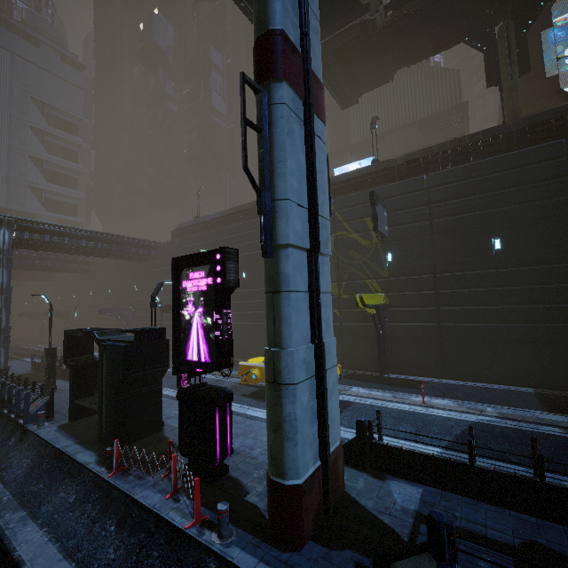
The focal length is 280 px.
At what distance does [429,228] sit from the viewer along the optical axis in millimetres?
16688

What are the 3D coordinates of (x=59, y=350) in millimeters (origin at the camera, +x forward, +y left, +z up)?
(35094, 27691, -8170)

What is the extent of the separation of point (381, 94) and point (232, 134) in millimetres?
24966

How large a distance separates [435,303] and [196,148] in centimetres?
4599

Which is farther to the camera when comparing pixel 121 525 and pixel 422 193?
pixel 422 193

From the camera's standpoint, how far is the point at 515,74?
1705cm

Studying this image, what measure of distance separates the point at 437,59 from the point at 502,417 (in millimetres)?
66903

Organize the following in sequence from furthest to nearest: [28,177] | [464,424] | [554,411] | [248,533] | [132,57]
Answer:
[132,57]
[28,177]
[554,411]
[464,424]
[248,533]

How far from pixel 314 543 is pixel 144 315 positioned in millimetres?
32694

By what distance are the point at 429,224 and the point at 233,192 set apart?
36.5m

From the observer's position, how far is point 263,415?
1168 cm

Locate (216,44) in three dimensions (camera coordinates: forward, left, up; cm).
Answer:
(4991, 1193, 4203)

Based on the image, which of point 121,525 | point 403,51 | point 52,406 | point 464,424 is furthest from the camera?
point 403,51

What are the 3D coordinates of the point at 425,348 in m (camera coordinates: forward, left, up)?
(16.70, -8.33, -3.78)

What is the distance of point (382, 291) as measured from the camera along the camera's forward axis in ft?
59.2

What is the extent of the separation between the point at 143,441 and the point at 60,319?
4472 centimetres

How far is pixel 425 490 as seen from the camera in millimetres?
6734

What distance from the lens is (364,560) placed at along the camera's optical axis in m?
4.97

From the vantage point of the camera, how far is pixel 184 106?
5588 centimetres

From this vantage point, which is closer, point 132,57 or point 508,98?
point 508,98

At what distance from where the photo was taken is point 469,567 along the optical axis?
4762mm

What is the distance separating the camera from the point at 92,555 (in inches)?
248

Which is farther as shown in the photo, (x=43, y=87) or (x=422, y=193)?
(x=43, y=87)
